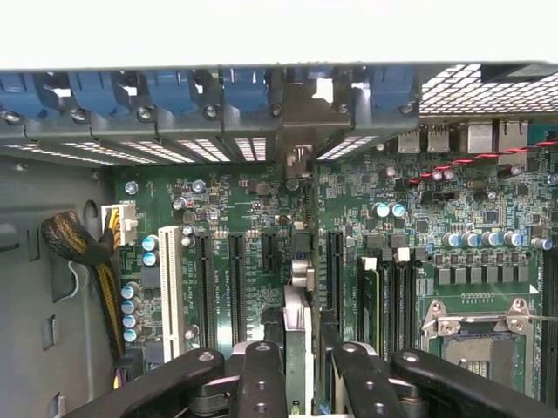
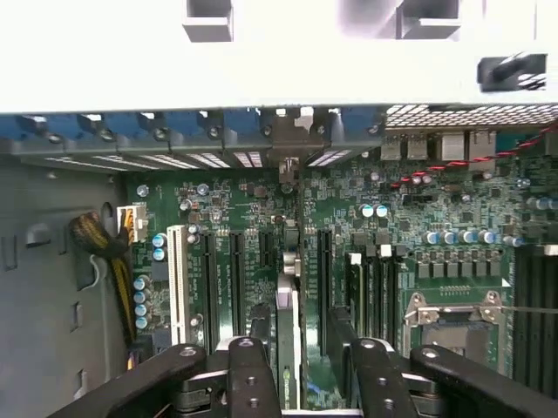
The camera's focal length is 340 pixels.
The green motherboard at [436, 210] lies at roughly 0.24 m from the camera.
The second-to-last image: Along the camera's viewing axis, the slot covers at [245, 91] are 0.09 m out.
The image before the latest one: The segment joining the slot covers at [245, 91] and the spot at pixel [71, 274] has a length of 0.14 m.
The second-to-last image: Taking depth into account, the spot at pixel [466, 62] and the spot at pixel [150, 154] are 0.13 m apart.
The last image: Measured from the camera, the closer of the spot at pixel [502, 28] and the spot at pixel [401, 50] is the spot at pixel [401, 50].
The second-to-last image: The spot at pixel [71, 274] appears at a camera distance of 0.18 m.
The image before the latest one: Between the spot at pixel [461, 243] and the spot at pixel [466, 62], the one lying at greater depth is the spot at pixel [461, 243].
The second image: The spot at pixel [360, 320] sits 0.23 m from the camera.
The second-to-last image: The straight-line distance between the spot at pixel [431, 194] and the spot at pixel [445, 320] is 0.08 m.
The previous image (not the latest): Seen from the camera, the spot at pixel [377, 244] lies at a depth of 0.22 m.
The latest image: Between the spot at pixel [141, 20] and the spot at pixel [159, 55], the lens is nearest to the spot at pixel [159, 55].
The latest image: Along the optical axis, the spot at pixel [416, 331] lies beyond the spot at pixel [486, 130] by 0.04 m.
